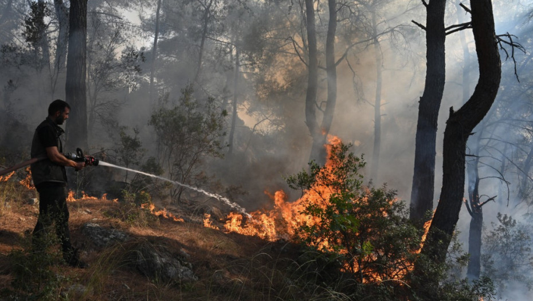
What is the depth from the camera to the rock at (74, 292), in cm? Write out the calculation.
Opposite edges: (60, 290), (89, 291)
Real size parallel to the image plane ≈ 26.5 cm
Apparent size = √((89 - 60)² + (291 - 290)²) = 29 px
Focal length ≈ 370 px
Depth = focal length · real size / apparent size = 370 · 26.5 / 29 = 338.1 cm
